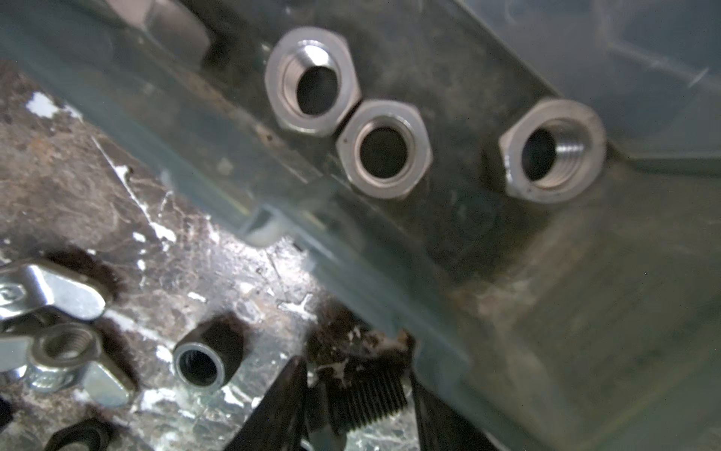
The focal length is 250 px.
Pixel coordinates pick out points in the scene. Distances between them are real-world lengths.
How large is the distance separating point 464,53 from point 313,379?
120 millimetres

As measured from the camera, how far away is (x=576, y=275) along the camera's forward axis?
6.7cm

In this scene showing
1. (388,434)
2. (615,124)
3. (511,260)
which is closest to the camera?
(615,124)

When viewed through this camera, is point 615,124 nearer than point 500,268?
Yes

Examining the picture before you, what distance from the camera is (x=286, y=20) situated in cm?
7.4

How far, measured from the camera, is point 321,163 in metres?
0.083

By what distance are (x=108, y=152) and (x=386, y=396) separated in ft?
0.419

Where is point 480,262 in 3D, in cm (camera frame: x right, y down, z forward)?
(4.0, 1.2, 8.5)

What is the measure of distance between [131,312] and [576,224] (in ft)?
0.544

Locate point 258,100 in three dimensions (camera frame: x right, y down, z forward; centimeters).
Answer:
(-3.2, -3.6, 7.9)

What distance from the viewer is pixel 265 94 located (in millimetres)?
79

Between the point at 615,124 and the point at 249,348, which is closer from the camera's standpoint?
the point at 615,124

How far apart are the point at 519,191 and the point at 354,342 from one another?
7.4cm

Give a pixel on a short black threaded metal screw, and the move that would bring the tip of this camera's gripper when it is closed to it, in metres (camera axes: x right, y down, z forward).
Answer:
(371, 398), offset (0.005, 0.007, -0.006)

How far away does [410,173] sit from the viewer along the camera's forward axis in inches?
2.66

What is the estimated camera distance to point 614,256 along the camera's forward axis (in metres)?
0.062

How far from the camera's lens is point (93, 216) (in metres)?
0.096

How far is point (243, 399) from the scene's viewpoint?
10.9 cm
